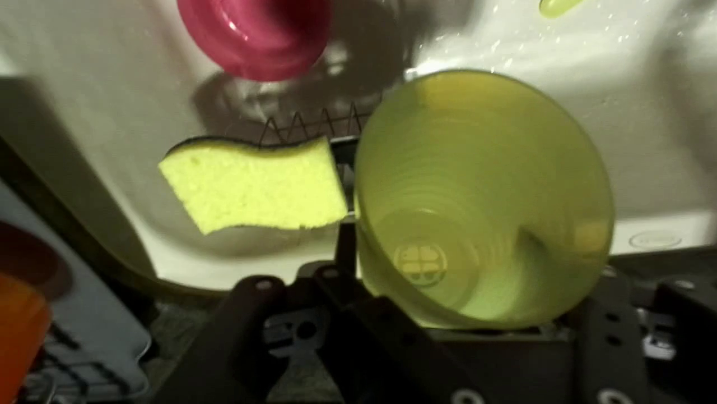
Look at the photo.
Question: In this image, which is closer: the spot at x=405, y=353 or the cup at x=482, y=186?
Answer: the spot at x=405, y=353

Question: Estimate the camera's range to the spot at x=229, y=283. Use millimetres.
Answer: 318 millimetres

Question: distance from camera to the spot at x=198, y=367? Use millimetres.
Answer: 85 millimetres

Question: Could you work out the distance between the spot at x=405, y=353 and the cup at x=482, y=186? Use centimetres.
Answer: 10.5 centimetres

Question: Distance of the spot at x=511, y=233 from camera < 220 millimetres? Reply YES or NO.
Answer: YES

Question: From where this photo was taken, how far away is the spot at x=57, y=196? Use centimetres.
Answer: 25.2 centimetres

